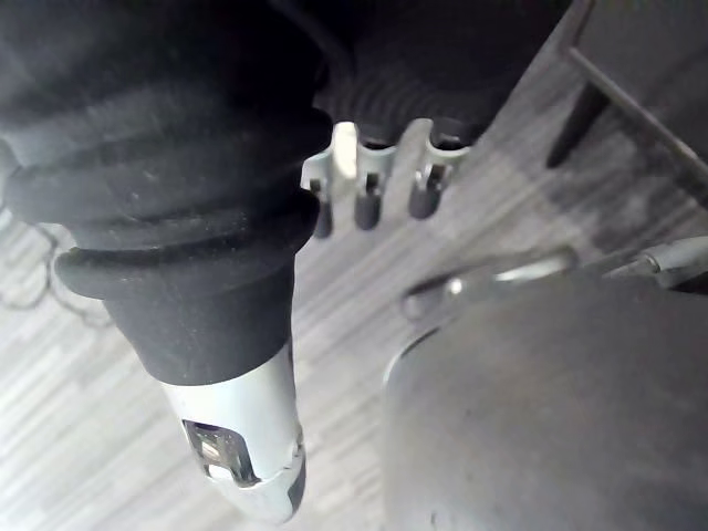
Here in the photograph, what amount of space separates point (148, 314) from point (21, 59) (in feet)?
0.122

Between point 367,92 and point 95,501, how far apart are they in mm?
962

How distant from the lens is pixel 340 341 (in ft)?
1.929

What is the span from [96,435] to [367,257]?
0.677 metres

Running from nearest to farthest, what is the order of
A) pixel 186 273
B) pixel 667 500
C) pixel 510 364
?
pixel 186 273
pixel 667 500
pixel 510 364

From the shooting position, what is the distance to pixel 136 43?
35 millimetres

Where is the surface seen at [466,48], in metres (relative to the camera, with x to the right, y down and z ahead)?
(0.024, -0.046, 0.066)

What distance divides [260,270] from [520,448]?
100 mm

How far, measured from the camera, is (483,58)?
0.067m

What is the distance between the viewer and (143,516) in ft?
2.195

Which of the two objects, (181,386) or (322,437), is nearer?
(181,386)

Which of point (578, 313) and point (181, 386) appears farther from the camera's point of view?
point (578, 313)

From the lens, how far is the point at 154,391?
669 millimetres

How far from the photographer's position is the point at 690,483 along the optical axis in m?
0.076

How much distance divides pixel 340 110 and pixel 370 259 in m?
0.507

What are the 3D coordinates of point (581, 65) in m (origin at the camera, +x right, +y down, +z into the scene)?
(0.350, -0.318, 0.494)

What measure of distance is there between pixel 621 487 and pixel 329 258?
21.07 inches

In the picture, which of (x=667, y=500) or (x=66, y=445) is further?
(x=66, y=445)

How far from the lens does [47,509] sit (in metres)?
0.719

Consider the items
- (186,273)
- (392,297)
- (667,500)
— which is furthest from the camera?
(392,297)

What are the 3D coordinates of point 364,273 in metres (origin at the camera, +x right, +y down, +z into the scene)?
(0.032, -0.009, 0.581)

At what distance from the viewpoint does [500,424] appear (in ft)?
0.373

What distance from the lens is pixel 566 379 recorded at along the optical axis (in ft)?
0.378
